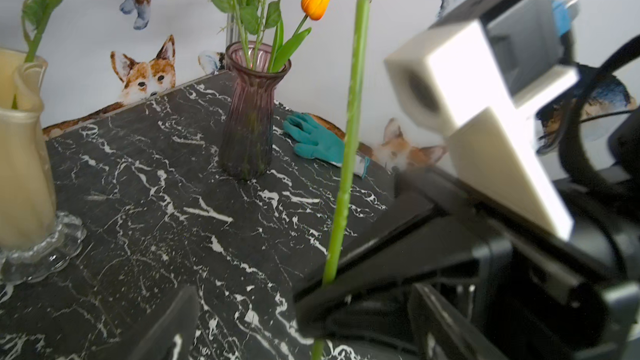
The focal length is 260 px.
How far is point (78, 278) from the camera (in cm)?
31.9
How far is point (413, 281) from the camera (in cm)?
10.7
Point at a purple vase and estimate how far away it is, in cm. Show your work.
Pixel: (245, 152)
Endpoints: (250, 179), (259, 47)
Span in the image = √((259 - 250)² + (179 - 47)²) = 132 px
Physical span ≈ 21.9 cm
Depth = focal length × physical span / span in the image = 260 × 21.9 / 132 = 43.1 cm
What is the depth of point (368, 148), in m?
0.704
